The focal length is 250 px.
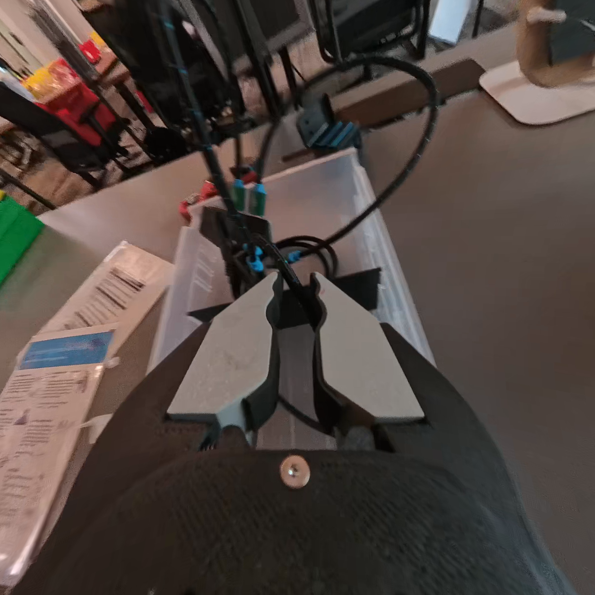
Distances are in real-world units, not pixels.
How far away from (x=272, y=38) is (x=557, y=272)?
0.711 meters

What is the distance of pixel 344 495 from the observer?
0.153 feet

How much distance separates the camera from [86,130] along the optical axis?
1.785 meters

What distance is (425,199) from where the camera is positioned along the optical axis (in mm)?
332

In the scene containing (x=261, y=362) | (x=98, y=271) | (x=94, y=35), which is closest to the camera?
(x=261, y=362)

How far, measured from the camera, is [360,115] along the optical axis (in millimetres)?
474

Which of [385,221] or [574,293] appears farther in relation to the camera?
[385,221]

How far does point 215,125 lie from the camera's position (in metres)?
2.101

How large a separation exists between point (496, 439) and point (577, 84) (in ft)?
1.559

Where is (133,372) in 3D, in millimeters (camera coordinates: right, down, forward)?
(-230, 105, 349)

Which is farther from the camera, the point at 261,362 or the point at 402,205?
the point at 402,205

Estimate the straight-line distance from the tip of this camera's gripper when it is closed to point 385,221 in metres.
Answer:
0.235

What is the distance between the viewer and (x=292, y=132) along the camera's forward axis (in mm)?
523

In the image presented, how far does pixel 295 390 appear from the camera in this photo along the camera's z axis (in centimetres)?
26.5

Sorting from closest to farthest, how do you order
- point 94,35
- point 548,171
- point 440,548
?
1. point 440,548
2. point 548,171
3. point 94,35

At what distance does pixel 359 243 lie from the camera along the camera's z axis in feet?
1.067

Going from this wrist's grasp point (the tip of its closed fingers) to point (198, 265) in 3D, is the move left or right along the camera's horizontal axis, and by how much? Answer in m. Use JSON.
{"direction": "left", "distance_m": 0.116}

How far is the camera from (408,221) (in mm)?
324

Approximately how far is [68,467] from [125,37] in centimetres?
211.7

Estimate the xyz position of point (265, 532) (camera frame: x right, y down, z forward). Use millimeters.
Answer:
(-5, 40, 42)

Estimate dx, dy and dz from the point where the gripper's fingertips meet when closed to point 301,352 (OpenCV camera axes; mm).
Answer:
(5, 77, 131)

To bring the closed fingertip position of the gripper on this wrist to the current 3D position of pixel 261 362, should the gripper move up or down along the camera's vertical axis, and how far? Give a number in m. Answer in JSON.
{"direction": "down", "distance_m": 0.035}

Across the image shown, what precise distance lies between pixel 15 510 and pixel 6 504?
0.021 meters

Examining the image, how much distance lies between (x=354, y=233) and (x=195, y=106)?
0.248 m

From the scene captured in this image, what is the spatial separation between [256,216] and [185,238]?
0.286 feet

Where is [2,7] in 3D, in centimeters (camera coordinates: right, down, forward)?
(-443.8, -435.0, 374.9)
